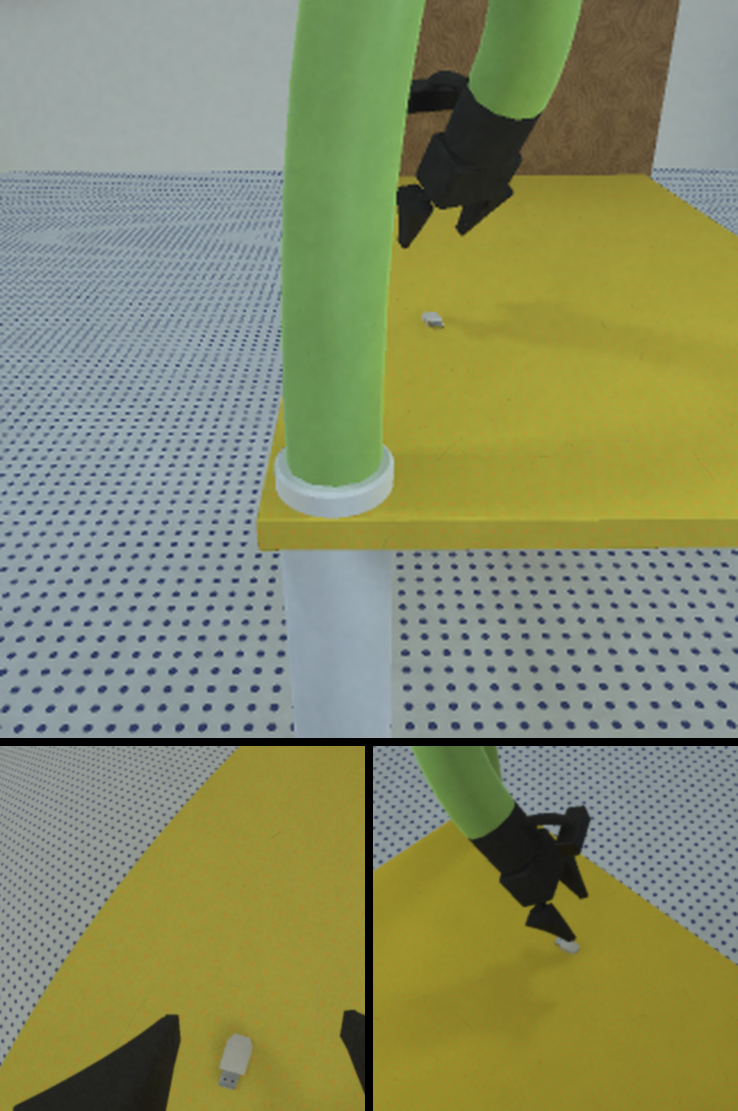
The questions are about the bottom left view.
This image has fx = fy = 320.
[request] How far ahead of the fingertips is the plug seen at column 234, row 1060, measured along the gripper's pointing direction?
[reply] about 6.0 centimeters
